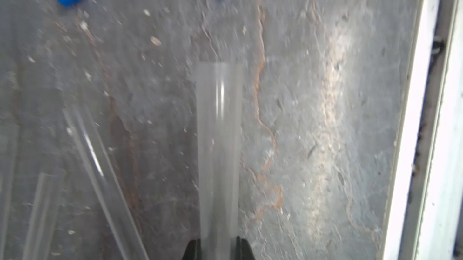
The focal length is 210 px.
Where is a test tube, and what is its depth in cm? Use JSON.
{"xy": [92, 152], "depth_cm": 15.3}
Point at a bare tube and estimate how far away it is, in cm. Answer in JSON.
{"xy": [1, 149], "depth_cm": 16.3}
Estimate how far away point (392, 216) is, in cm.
13.2
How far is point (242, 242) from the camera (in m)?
0.089
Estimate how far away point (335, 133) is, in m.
0.133
